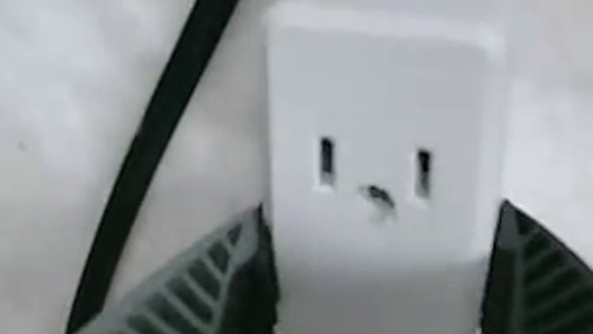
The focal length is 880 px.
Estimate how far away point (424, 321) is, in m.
0.11
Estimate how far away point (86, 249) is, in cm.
13.7
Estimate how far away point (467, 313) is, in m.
0.11
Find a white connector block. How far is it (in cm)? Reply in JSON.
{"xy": [385, 73], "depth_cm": 9.8}
